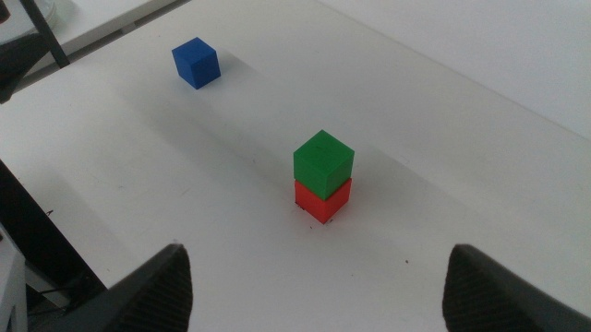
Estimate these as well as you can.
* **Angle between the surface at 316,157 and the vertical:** 88 deg
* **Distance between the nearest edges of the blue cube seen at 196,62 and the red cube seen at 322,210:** 26 cm
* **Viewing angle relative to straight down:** 35 deg
